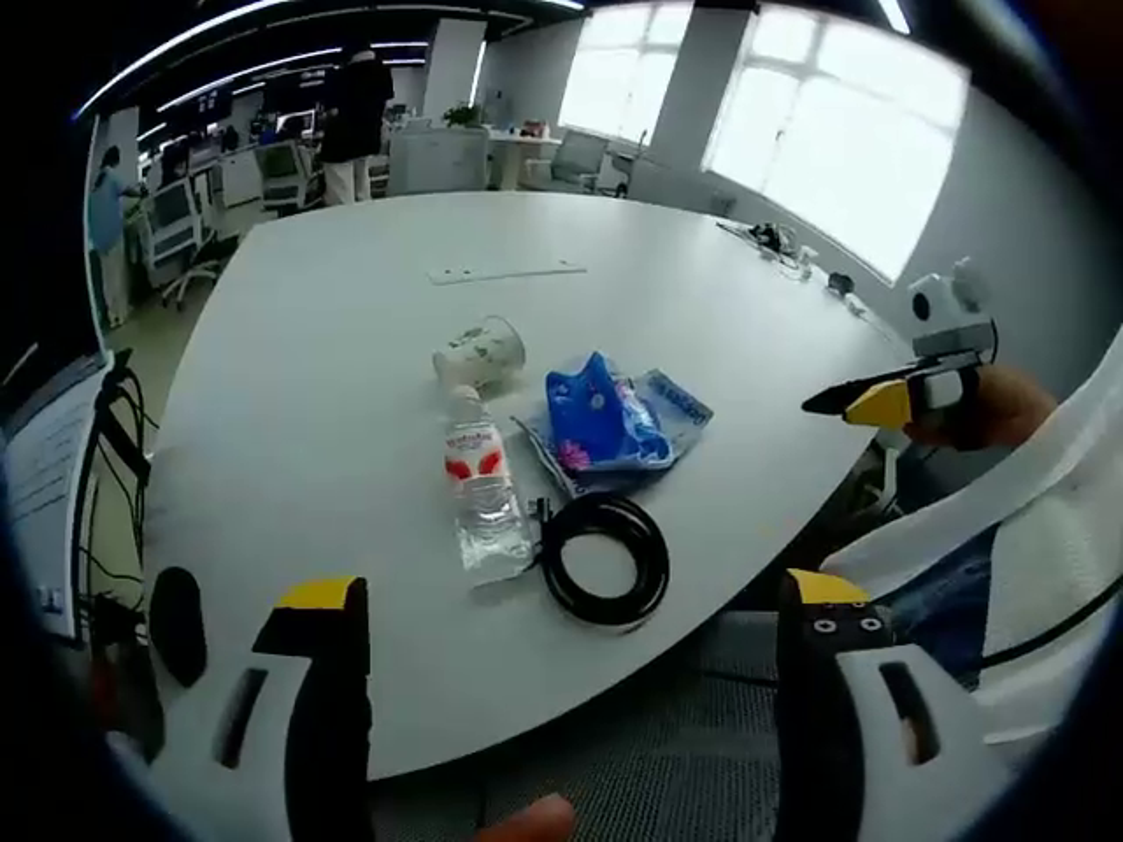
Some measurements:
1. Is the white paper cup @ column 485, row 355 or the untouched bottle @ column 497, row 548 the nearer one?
Should be the untouched bottle.
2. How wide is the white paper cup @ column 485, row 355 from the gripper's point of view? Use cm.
I'd say 6.1 cm.
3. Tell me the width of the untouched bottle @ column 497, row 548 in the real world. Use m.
0.043 m wide.
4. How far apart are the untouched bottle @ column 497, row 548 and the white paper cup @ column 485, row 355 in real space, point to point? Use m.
Around 0.196 m, point to point.
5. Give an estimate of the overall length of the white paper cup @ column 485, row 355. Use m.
Approximately 0.091 m.
